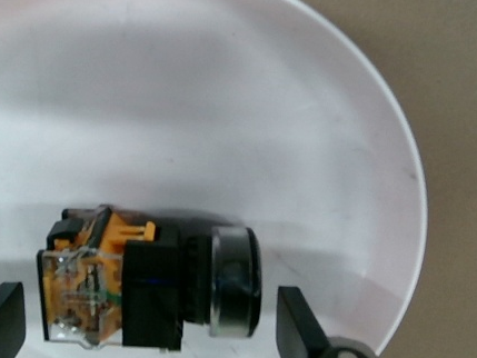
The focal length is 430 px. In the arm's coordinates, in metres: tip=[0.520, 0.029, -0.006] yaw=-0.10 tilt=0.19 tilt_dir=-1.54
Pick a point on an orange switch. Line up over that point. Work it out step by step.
Orange switch: at (145, 288)
Going straight down, the gripper lands at: (154, 296)
Gap right in the picture ≈ -0.002 m
Gap up in the picture ≈ 0.025 m
Picture right, in the arm's axes = (cos(yaw), sin(yaw)) = (cos(-0.10), sin(-0.10)) = (0.995, -0.100)
Picture up, in the arm's axes = (-sin(yaw), cos(yaw)) = (0.100, 0.995)
Move = gap right × picture right + gap up × picture up = -0.002 × (0.995, -0.100) + 0.025 × (0.100, 0.995) = (0.001, 0.025) m
Target = tip + move = (0.520, 0.029) + (0.001, 0.025) = (0.521, 0.054) m
Length of the move = √(0.001² + 0.025²) = 0.025 m
Already lined up (within 0.02 m)? 0.025 ≥ 0.02, so no
